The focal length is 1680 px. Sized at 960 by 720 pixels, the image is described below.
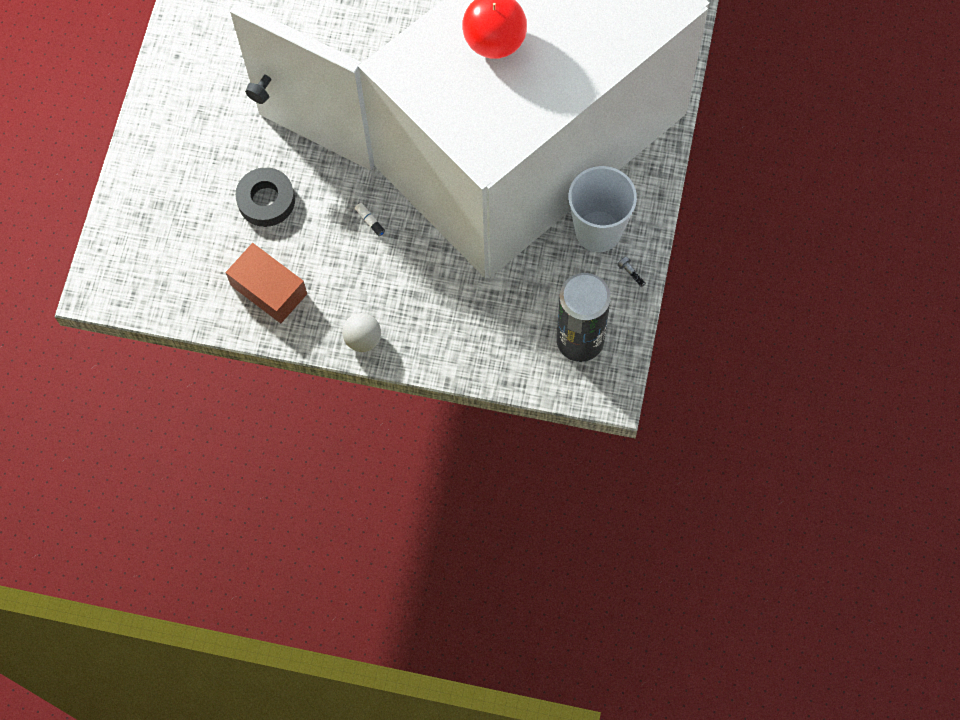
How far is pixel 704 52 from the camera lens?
1.995 metres

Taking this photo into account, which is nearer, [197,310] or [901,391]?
[197,310]

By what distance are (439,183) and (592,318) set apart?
0.221 metres

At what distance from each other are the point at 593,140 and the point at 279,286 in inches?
14.95

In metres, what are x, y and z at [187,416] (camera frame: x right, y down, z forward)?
(-0.444, 0.086, 2.556)

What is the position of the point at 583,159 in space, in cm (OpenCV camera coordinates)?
(11.2, -21.8, 182.7)

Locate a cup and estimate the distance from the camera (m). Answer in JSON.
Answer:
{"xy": [601, 206], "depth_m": 1.912}

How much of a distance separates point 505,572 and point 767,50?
97.2cm

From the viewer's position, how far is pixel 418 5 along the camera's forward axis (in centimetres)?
202.4

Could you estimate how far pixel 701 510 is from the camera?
2493 mm

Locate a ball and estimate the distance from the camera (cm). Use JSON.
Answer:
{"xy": [361, 332], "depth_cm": 183.5}

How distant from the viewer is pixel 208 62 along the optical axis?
200.1 centimetres

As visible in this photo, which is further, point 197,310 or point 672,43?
point 197,310

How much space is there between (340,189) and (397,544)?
71.7 centimetres

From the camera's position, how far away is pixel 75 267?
6.273 ft

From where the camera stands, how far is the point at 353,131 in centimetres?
187.1

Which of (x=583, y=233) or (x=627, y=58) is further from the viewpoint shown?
(x=583, y=233)

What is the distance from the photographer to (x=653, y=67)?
5.804 feet

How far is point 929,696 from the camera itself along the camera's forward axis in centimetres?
239.4
